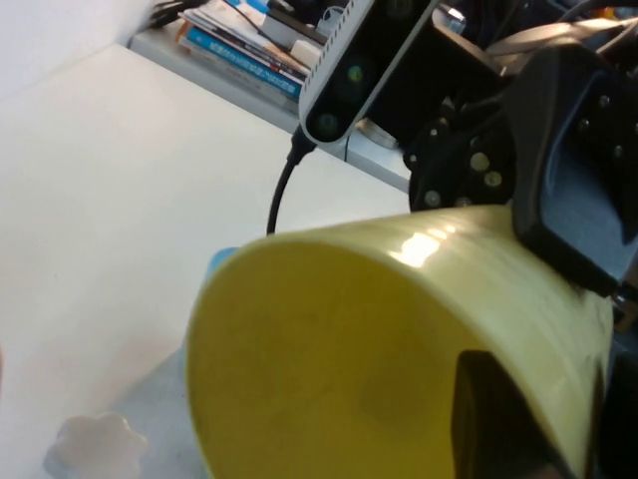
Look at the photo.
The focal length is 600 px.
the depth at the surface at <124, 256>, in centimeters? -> 53.1 centimeters
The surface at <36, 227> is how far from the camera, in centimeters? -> 51.1 centimeters
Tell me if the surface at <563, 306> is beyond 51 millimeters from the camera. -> yes
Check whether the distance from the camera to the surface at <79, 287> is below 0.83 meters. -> yes
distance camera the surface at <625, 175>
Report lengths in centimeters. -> 14.8 centimeters
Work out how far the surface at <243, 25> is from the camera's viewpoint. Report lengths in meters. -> 0.964 meters
